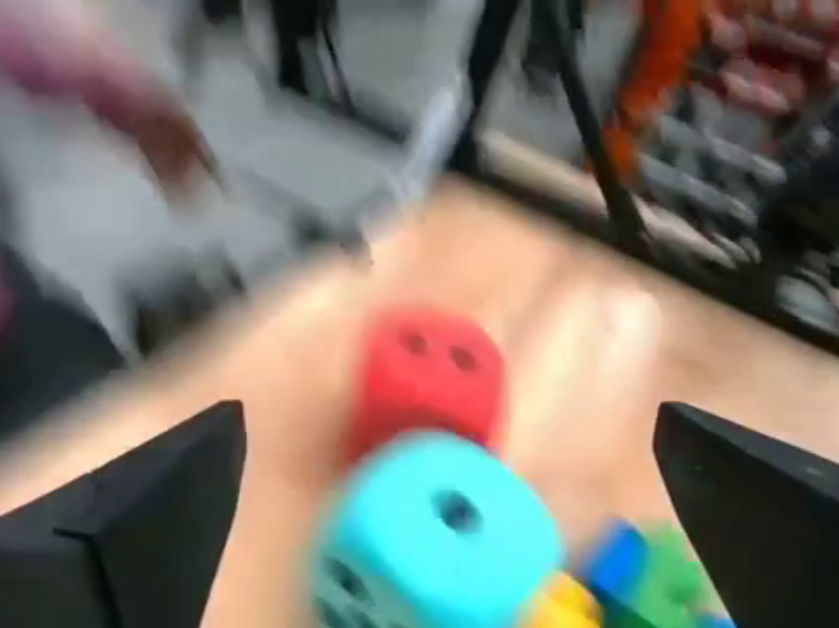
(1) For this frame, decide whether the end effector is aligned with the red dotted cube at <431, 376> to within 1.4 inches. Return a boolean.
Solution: False
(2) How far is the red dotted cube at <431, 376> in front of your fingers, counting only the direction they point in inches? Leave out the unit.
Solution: 7.0
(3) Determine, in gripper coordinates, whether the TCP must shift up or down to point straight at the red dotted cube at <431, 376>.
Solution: down
